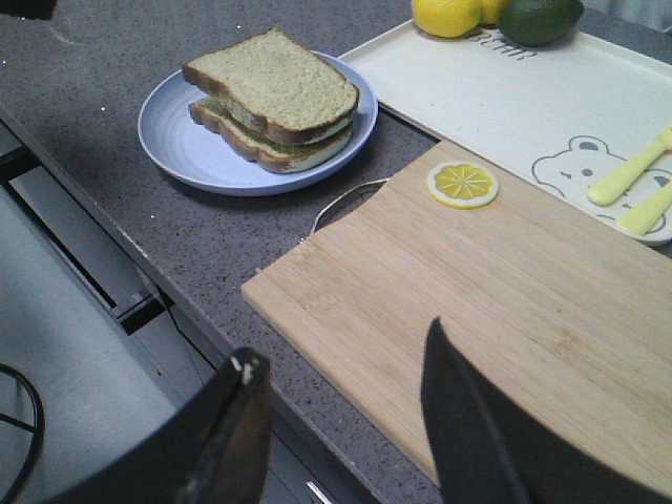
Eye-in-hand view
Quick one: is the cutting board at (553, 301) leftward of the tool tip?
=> No
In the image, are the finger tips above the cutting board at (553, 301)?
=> No
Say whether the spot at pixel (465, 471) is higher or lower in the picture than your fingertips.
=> Lower
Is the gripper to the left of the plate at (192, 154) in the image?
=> No
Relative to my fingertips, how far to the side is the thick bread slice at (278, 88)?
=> Left 0.054 m
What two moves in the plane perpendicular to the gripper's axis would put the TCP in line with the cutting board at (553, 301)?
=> Right 0.146 m; down 0.093 m
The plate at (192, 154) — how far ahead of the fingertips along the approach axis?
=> ~0.385 m
